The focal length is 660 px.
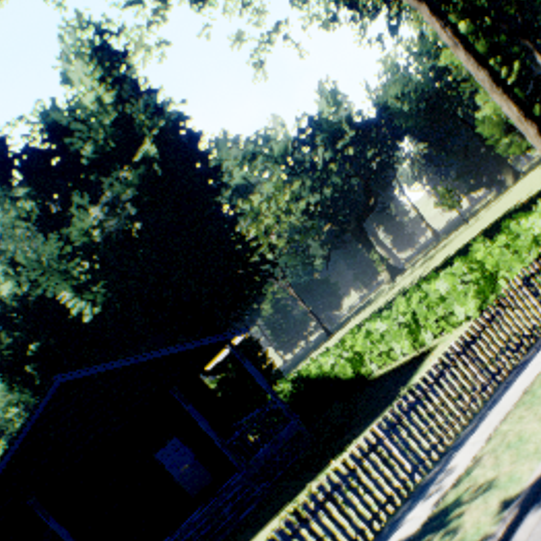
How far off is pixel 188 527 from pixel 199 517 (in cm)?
44

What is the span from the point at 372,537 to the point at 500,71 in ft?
229

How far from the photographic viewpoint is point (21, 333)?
122 ft

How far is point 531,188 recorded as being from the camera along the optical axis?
5284 centimetres

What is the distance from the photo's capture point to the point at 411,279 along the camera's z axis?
63223 mm

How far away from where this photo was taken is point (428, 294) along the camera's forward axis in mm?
21301

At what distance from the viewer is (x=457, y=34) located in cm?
1908

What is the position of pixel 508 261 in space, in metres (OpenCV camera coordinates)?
(6.83, -0.26, 18.05)

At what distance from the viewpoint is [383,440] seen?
10950 mm

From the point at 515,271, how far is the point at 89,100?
2646 centimetres

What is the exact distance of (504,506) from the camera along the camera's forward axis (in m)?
7.50

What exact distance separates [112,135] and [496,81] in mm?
23497

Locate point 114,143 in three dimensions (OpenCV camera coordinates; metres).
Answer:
(-7.76, -6.44, 38.25)

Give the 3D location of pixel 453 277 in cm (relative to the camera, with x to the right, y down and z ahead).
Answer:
(582, 25, 2026)

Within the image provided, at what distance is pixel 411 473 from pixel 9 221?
34.1 m

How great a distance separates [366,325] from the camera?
81.1 feet

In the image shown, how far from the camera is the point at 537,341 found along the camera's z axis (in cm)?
1267
